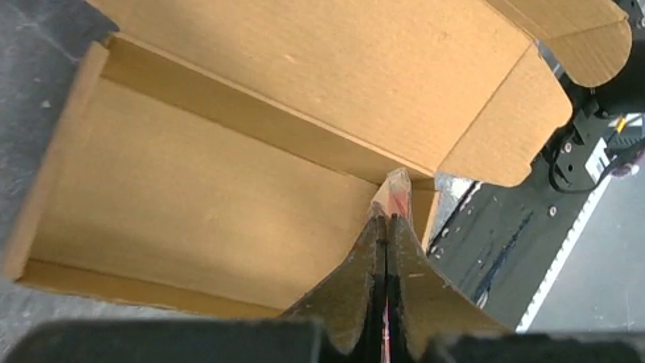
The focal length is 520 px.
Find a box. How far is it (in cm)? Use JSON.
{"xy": [334, 23], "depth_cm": 22.5}
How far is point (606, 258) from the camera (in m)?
0.492
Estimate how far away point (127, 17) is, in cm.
19.2
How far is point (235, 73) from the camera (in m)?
0.222
